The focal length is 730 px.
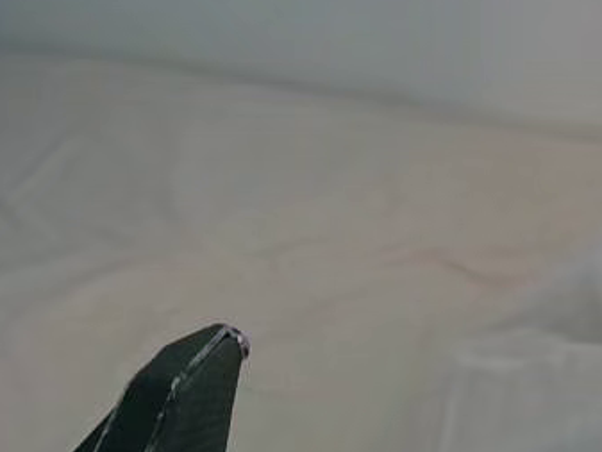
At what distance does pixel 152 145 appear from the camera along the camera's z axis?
95.4 cm

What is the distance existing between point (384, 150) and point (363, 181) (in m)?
0.07

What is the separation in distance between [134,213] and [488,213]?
15.80 inches

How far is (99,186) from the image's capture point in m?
0.90

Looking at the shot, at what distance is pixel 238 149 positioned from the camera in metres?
0.94

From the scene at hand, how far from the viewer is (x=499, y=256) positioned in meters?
0.77

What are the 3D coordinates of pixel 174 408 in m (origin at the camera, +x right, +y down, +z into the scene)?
(-0.014, 0.020, 0.083)

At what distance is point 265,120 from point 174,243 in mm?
241

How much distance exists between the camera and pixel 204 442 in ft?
0.31

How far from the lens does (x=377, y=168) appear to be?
2.928 ft

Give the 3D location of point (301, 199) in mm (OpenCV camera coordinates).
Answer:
(2, -30, 859)

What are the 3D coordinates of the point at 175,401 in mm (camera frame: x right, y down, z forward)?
(-14, 19, 83)

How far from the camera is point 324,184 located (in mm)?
875

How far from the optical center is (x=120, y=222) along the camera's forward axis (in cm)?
86.0

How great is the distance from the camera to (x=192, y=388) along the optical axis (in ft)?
0.29
